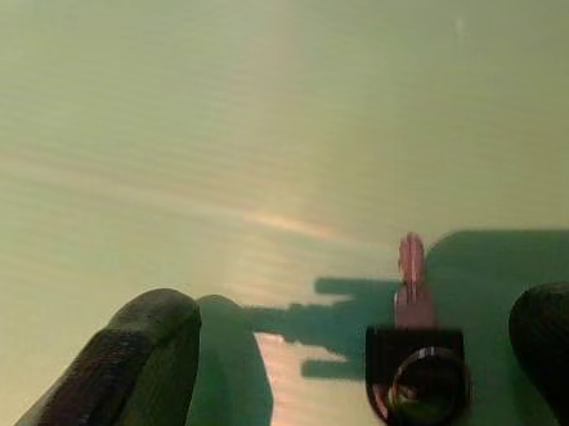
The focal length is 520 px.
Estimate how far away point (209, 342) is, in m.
0.112
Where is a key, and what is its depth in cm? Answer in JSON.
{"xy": [413, 346], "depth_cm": 9.6}
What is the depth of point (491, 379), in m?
0.102
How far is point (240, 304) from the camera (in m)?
0.115
